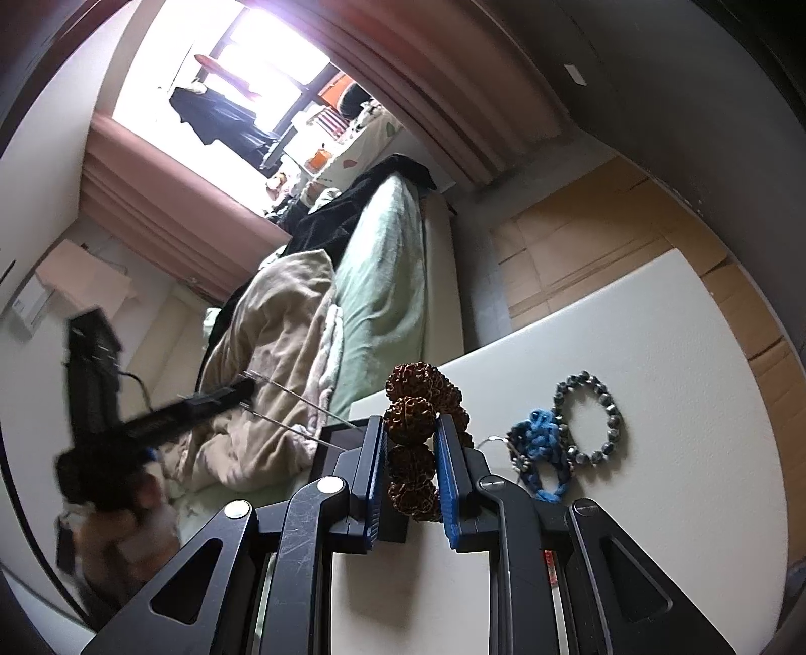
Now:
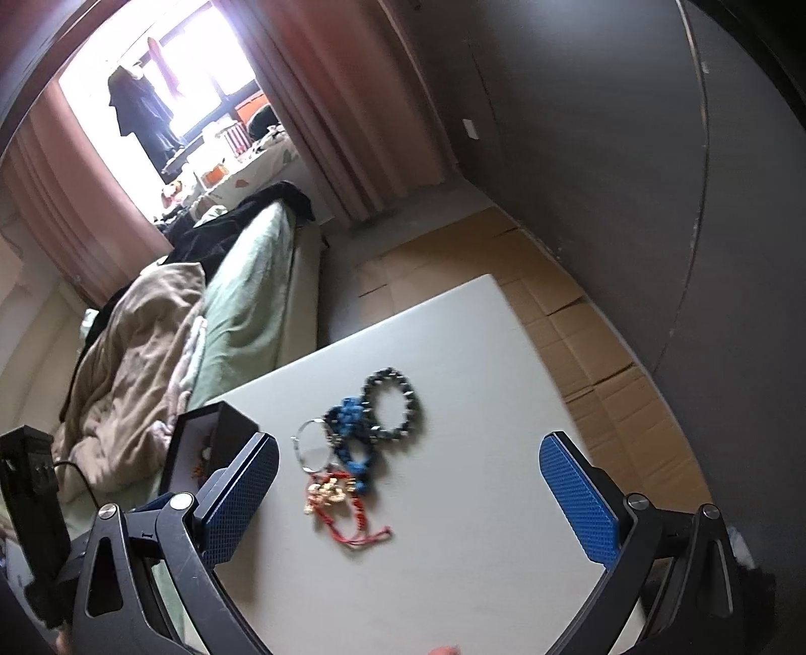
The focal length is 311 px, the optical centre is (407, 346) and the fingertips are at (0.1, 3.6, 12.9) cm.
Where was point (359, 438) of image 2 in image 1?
[553, 464]
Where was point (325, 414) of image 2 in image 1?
[508, 431]
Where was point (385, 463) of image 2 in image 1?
[583, 493]
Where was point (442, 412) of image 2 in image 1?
[645, 429]
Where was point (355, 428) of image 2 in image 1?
[551, 453]
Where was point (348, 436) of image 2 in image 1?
[538, 459]
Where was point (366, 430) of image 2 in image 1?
[563, 454]
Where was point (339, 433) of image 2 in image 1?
[526, 454]
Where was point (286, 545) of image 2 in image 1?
[452, 577]
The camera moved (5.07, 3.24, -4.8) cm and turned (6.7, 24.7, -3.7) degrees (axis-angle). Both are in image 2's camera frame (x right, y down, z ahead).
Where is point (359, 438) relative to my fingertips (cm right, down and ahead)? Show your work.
Match in image 1: (553, 464)
Lens distortion: too large to triangulate
Depth by eye ≈ 25.1 cm
Right of the camera ≈ -4.0 cm
Down from the camera ≈ 7.7 cm
Offset = (right, down, depth) − fingertips = (-4.0, 7.7, 25.1) − (0.1, 3.6, 12.9) = (-4.1, 4.1, 12.2) cm
Between the fingers? no
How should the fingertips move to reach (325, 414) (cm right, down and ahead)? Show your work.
Match in image 1: (508, 431)
Lens distortion: small
Corrected for the turn = (508, 431) rotated by (-6.7, -24.7, 3.7) degrees = (365, 470)
Disparity in y = 470 − 414 = 56 px
Pixels from centre = 470 − 346 = 124 px
Depth = (focal length × move down − pixels from centre × move ahead) / disparity = (311 × 3.24 − 124 × (-4.8)) / 56 = (1007.64 − (-595.2)) / 56 = 1602.84 / 56 = 28.6 cm
Right of the camera ≈ -7.8 cm
Down from the camera ≈ 6.5 cm
Offset = (right, down, depth) − fingertips = (-7.8, 6.5, 28.6) − (0.1, 3.6, 12.9) = (-7.9, 2.9, 15.7) cm
Between the fingers? no
